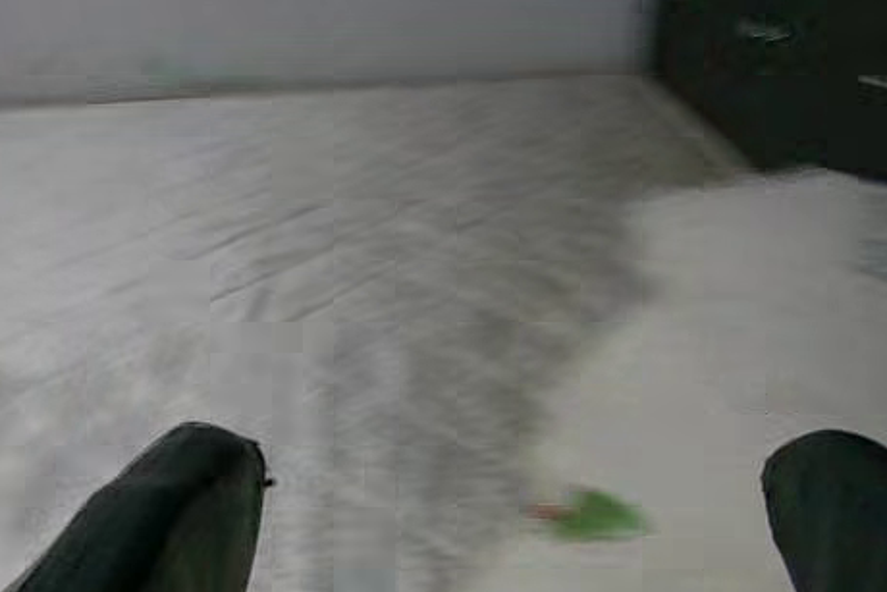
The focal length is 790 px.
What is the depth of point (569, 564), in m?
0.387
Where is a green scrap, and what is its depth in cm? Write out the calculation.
Location: (596, 515)
Edges: (537, 515), (641, 515)
Size in pixels = 641 - 537 = 104 px
Physical size ~ 5.5 cm
Depth = focal length * physical size / size in pixels = 790 * 5.5 / 104 = 41.8 cm
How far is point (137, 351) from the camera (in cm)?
75.5
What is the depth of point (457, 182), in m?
1.044
